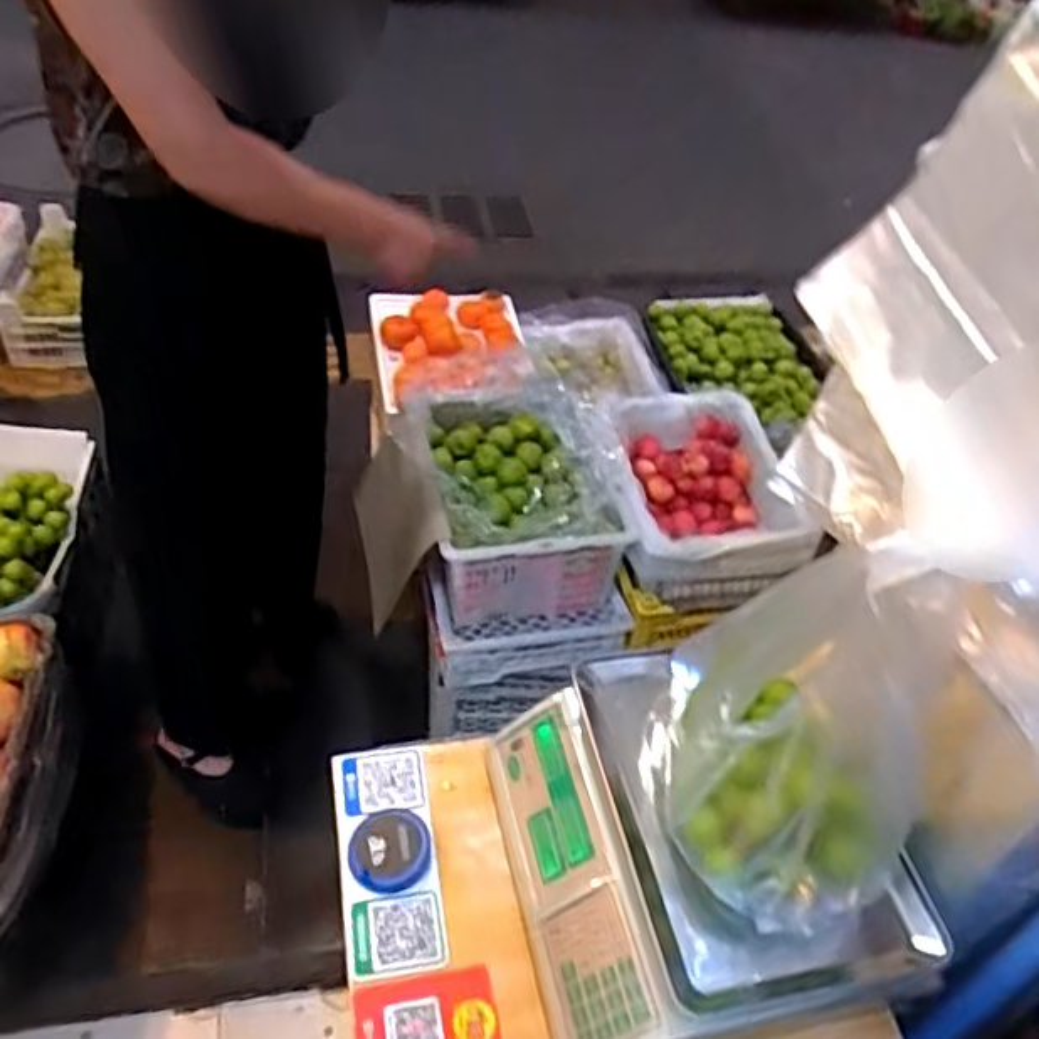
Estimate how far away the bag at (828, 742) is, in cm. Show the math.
Endpoints: (813, 562), (811, 936)
Real size ≈ 26.0 cm
Apparent size = √((813 − 811)² + (936 − 562)²) = 374 px
Focal length ≈ 940 px
Depth = focal length × real size ÷ apparent size = 940 × 26.0 ÷ 374 = 65.3 cm
